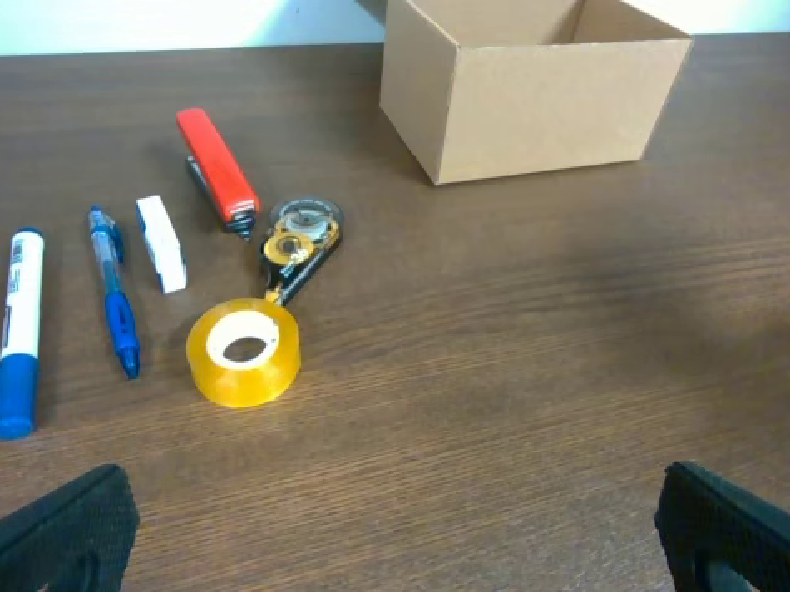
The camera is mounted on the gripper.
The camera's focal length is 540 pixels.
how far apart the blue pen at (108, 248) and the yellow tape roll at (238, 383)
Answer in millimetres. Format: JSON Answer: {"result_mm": 133}
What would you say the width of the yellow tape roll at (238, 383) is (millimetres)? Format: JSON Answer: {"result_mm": 51}
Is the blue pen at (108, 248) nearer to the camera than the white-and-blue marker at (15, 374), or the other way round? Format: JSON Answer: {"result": "white-and-blue marker"}
